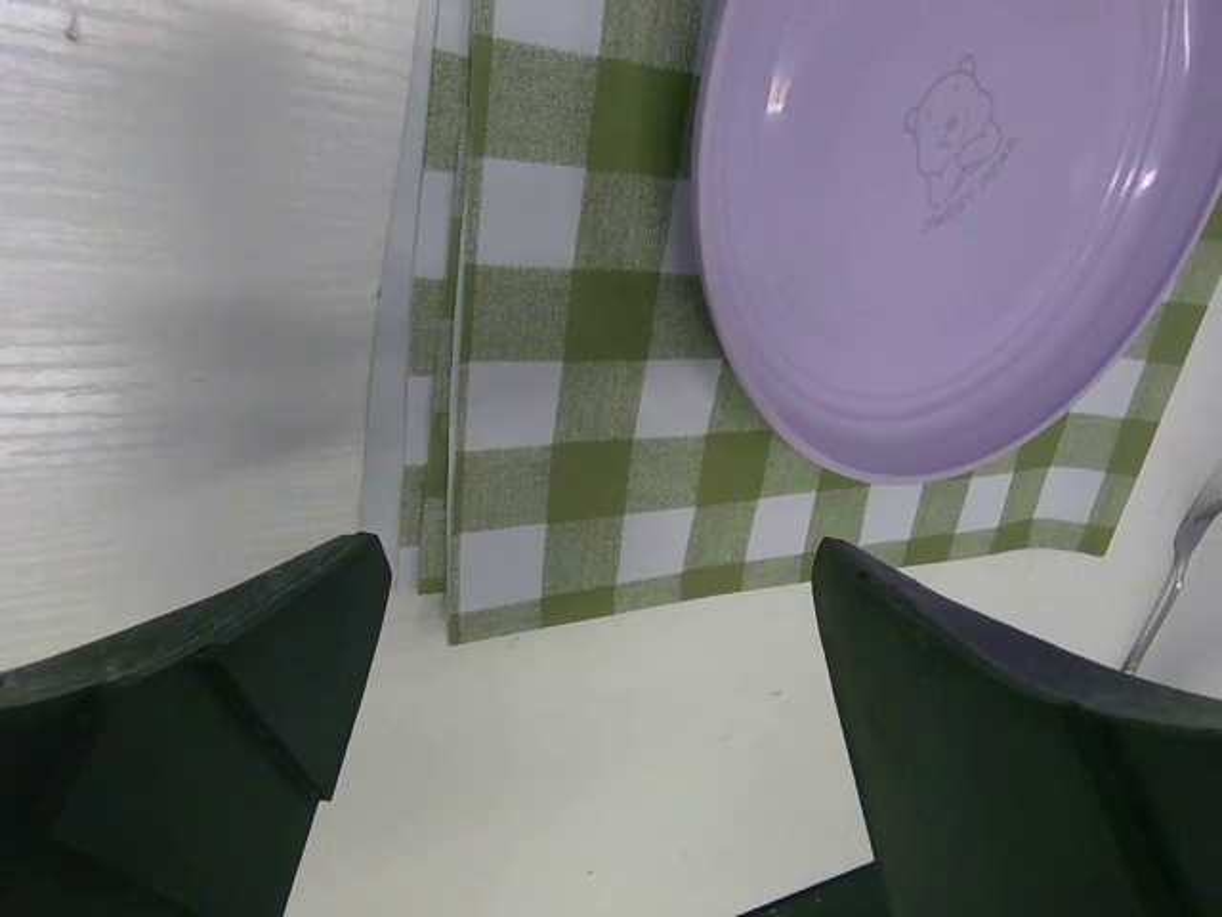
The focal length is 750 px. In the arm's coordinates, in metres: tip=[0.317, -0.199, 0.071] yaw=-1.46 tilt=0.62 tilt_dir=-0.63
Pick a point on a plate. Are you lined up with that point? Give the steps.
Plate: pixel (957, 195)
Spot straight below the gripper: (506, 438)
Error right in the image: about 0.144 m
Error up in the image: about 0.056 m
Image right, in the arm's axes = (cos(yaw), sin(yaw)) = (cos(-1.46), sin(-1.46)) = (0.111, -0.994)
Image up, in the arm's axes = (-sin(yaw), cos(yaw)) = (0.994, 0.111)
Move = error right * image right + error up * image up = 0.144 * (0.111, -0.994) + 0.056 * (0.994, 0.111) = (0.072, -0.137) m
Target = tip + move = (0.317, -0.199) + (0.072, -0.137) = (0.389, -0.336) m
Length of the move = sqrt(0.072^2 + (-0.137)^2) = 0.155 m
Lined up (within 0.02 m)? 0.155 >= 0.02, so no
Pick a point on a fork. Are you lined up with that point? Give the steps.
Fork: pixel (1148, 635)
Spot straight below the gripper: (506, 438)
Error right in the image: about 0.377 m
Error up in the image: about -0.194 m
Image right, in the arm's axes = (cos(yaw), sin(yaw)) = (cos(-1.46), sin(-1.46)) = (0.111, -0.994)
Image up, in the arm's axes = (-sin(yaw), cos(yaw)) = (0.994, 0.111)
Move = error right * image right + error up * image up = 0.377 * (0.111, -0.994) + (-0.194) * (0.994, 0.111) = (-0.151, -0.396) m
Target = tip + move = (0.317, -0.199) + (-0.151, -0.396) = (0.166, -0.595) m
Length of the move = sqrt((-0.151)^2 + (-0.396)^2) = 0.424 m
Lined up (within 0.02 m)? 0.424 >= 0.02, so no
